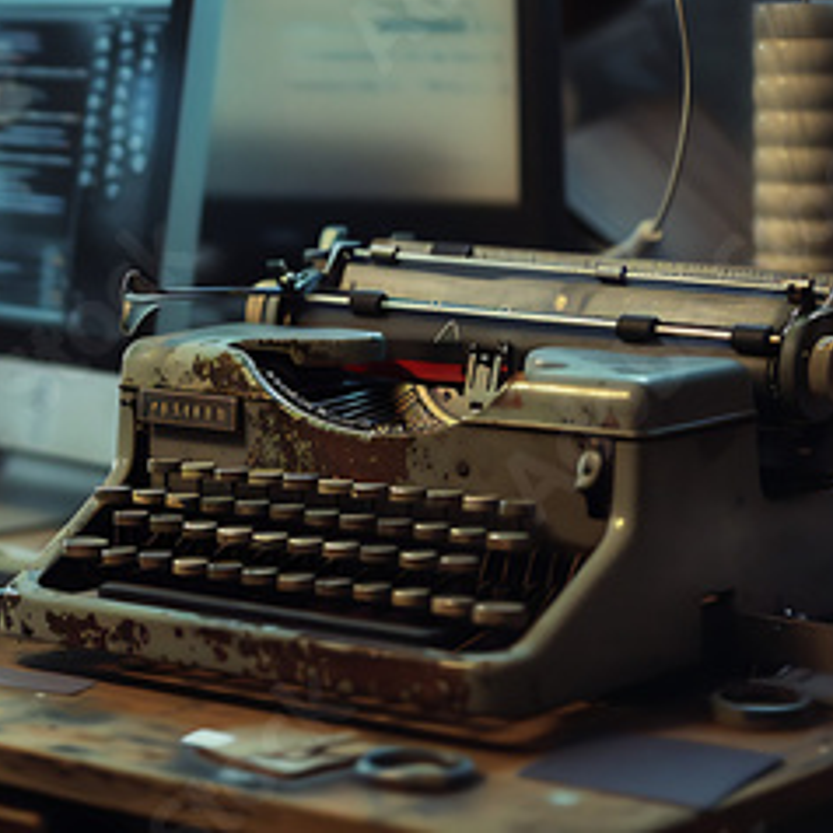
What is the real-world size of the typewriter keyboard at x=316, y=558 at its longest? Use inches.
9.6 inches
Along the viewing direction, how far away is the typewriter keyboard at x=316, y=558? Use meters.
1.582 meters
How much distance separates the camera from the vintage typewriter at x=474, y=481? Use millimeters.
1541 millimeters
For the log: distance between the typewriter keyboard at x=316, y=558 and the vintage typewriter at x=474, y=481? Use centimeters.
9.3 centimeters
